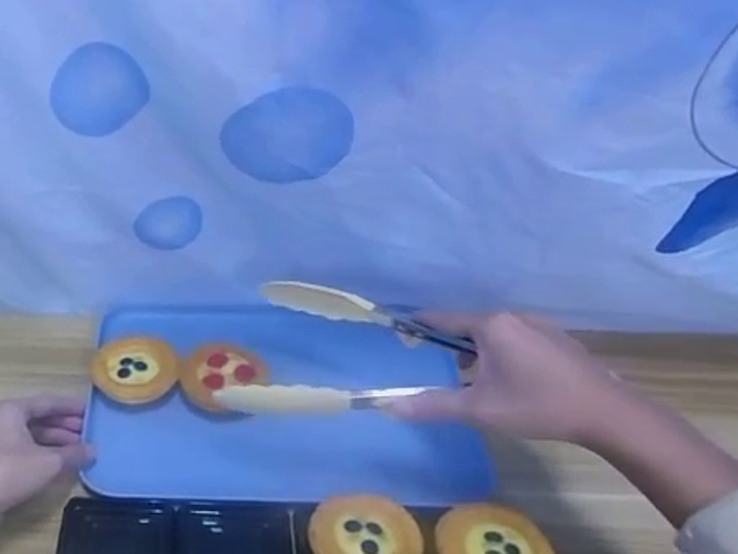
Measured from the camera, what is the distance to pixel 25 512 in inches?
19.51

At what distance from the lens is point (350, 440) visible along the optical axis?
61.6cm

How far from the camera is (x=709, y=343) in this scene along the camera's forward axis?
0.75m

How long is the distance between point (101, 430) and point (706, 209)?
44.5cm

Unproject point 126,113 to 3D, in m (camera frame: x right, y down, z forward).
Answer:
(-0.165, -0.128, 0.514)

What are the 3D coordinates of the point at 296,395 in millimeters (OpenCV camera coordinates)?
(-47, 88, 517)

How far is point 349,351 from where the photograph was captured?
671 mm

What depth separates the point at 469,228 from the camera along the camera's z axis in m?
0.60

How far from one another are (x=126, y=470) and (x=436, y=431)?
0.802 ft

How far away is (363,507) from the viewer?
0.53 m

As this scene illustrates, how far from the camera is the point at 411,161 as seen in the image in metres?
0.55

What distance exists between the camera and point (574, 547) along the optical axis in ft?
1.95

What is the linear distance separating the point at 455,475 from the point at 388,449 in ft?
0.17

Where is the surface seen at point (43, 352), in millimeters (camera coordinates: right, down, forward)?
(-279, 73, 623)

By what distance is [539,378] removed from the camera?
1.520 ft
